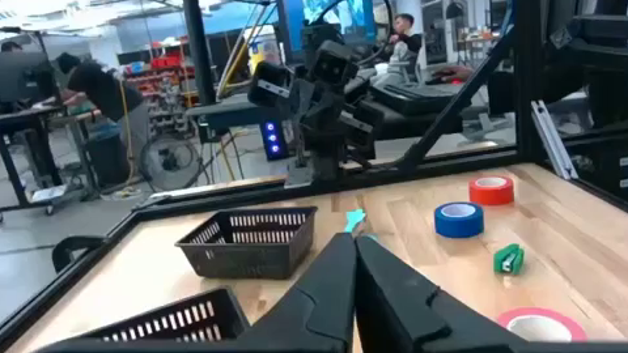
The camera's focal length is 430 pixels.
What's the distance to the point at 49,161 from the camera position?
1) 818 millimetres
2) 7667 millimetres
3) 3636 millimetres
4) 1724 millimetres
3
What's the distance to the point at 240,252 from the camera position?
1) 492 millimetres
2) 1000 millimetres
1
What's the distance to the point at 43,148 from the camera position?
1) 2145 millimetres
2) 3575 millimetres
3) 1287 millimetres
2
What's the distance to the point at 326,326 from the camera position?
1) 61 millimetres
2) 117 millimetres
1
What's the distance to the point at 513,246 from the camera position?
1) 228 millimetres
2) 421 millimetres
2
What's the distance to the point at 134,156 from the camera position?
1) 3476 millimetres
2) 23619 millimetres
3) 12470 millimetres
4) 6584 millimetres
1
